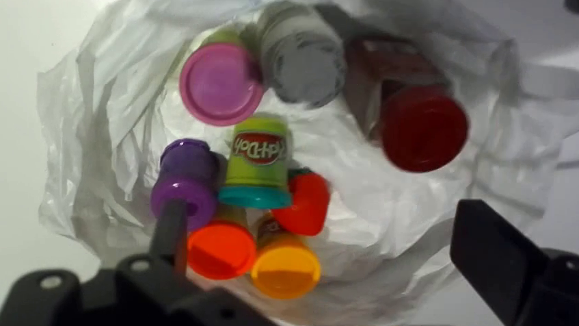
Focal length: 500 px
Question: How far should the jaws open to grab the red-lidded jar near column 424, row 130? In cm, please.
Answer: 5 cm

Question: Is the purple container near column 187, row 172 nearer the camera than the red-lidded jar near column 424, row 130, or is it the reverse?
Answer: the red-lidded jar

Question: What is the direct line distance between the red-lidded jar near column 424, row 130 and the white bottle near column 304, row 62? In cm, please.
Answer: 7 cm

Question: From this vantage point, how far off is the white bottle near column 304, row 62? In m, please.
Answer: 0.26 m

